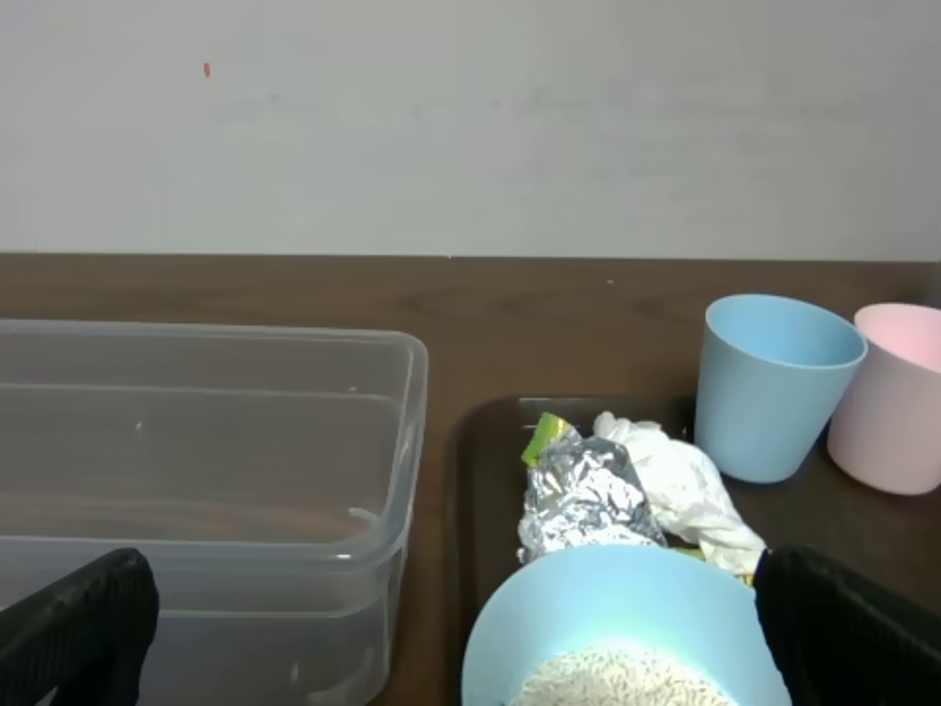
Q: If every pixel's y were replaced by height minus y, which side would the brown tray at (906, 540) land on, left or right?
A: Right
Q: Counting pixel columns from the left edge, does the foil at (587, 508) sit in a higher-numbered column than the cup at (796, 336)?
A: No
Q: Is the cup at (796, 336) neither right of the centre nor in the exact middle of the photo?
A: No
